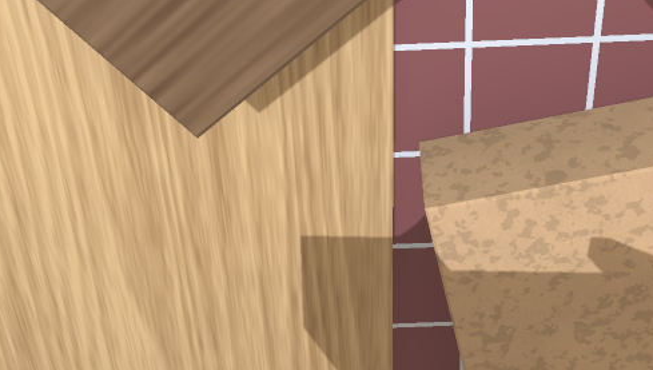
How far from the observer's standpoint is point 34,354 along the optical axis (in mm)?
303

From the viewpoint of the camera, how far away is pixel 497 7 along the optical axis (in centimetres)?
22.5

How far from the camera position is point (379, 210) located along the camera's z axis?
0.262m

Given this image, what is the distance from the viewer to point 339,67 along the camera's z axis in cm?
23.5

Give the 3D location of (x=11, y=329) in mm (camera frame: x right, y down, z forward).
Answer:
(-105, 48, 297)

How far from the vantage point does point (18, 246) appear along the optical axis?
0.276m

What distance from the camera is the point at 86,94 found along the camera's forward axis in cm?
24.3

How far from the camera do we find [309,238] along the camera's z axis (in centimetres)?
26.9

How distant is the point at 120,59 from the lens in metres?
0.194

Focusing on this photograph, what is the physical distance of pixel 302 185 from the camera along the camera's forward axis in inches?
10.15
